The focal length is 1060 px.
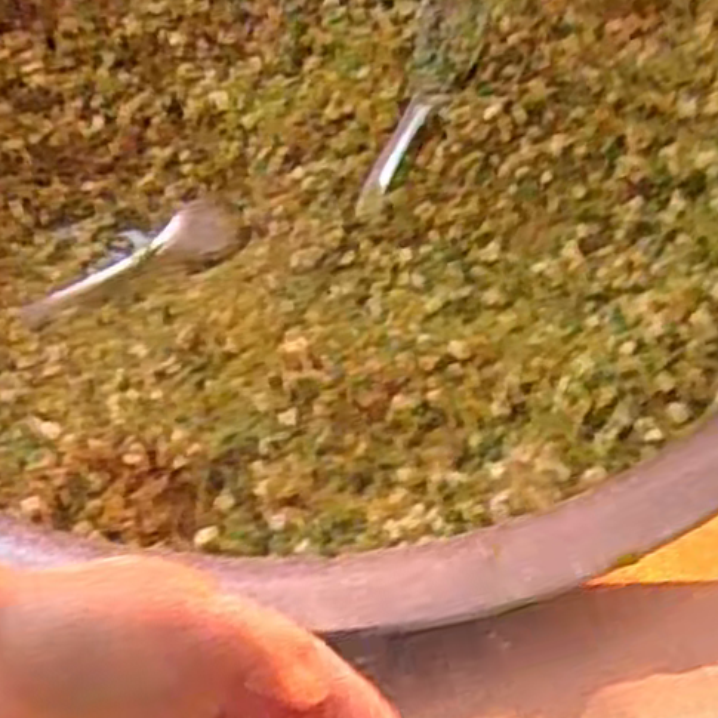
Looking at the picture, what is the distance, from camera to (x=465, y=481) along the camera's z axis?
54.3 cm

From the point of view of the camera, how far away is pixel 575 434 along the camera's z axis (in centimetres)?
53.9

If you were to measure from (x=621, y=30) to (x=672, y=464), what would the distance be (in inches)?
14.57

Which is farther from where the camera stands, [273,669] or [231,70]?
[231,70]

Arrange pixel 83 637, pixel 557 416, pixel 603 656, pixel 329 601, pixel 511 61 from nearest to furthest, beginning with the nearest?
pixel 83 637 → pixel 329 601 → pixel 603 656 → pixel 557 416 → pixel 511 61

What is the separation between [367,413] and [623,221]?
0.810ft

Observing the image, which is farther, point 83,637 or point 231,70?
point 231,70

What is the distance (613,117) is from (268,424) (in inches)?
12.75

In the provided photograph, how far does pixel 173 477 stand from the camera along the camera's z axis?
1.815ft

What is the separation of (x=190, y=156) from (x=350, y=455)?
1.036 ft

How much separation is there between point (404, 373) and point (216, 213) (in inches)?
8.71

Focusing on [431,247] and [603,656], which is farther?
[431,247]

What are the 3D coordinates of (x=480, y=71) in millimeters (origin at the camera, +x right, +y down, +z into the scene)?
(82, -194, 704)

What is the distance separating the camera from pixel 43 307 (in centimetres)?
69.4

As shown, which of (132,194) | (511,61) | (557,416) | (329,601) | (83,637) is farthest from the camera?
(132,194)

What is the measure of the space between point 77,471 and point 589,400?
0.27 m

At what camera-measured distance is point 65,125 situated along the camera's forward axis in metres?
0.76

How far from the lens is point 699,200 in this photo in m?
0.68

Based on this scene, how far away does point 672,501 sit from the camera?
458 mm

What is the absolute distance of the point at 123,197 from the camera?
773 mm

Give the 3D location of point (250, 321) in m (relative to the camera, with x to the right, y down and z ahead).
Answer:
(-0.063, -0.022, 0.609)

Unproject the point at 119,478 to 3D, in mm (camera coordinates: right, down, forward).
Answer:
(-124, 61, 546)

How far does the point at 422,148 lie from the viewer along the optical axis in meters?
0.71
